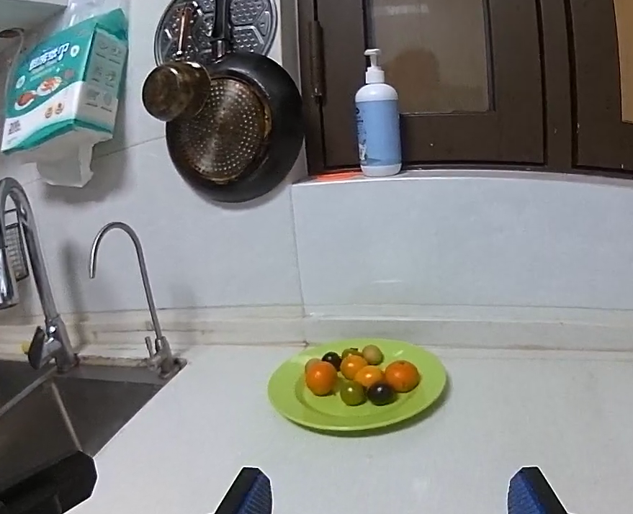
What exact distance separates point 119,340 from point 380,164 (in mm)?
578

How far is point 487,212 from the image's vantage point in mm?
565

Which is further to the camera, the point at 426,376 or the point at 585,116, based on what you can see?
the point at 585,116

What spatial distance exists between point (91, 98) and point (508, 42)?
2.031ft

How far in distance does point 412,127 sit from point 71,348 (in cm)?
72.3

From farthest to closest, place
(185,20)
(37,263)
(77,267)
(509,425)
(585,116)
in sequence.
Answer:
(77,267), (37,263), (185,20), (585,116), (509,425)

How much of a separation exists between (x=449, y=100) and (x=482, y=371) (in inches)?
15.81

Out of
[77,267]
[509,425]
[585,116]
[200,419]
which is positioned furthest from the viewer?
[77,267]

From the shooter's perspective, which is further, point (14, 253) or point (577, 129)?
point (14, 253)

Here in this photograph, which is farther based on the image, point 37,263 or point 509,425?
point 37,263

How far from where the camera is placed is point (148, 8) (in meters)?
0.63

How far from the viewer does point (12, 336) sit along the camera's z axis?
2.966 ft

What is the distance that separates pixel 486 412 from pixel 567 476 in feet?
0.43

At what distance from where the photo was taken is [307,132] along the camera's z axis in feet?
2.22

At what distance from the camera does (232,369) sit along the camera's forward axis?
24.73 inches

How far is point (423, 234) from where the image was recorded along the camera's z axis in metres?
0.60

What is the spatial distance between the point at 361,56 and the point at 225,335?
1.606 feet

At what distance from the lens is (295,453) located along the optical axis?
419 millimetres

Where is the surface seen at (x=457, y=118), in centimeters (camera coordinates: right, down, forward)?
(19.7, -21.1, 61.0)

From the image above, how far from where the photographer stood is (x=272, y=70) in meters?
0.57

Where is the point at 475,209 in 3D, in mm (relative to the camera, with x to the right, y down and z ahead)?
(209, -70, 569)

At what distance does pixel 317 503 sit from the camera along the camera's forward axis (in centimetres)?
34.3

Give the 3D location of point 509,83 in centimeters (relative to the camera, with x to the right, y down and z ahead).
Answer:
(26.4, -26.8, 57.3)
